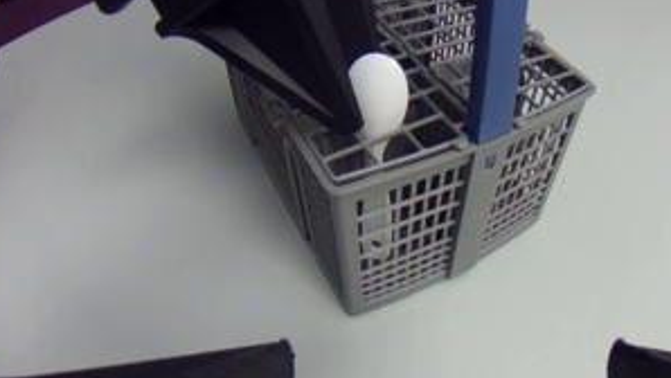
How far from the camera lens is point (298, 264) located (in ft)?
1.05

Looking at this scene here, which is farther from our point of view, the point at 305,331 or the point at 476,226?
the point at 305,331

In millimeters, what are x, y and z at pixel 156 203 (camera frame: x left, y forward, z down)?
(133, 363, 9)

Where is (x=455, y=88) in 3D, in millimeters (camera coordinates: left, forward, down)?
(-55, 231, -47)

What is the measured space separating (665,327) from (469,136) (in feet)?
0.62

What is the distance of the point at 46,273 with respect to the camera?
0.33 m

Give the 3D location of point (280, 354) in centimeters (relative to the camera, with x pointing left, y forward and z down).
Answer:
(1.2, 10.1, 3.3)

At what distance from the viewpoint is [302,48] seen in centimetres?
18.7

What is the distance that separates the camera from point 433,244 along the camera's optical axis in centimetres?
26.3

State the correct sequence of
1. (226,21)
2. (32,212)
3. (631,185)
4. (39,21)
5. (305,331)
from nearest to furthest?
(226,21)
(305,331)
(631,185)
(32,212)
(39,21)

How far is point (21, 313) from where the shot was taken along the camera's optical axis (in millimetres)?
311

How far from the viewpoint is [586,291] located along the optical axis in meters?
0.29

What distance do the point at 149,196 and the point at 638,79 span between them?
44.9 centimetres

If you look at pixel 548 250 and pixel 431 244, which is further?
pixel 548 250

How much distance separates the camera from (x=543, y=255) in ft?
1.01

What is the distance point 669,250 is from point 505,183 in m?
0.15

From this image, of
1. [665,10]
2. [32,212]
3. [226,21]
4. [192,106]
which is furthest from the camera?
[665,10]

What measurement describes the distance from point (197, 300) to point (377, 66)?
190 millimetres

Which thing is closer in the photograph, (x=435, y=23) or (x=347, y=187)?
(x=347, y=187)

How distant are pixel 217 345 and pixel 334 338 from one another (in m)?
0.07

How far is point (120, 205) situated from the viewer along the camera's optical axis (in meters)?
0.36

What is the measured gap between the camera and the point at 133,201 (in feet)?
1.21

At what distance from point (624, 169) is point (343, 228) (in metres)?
0.26
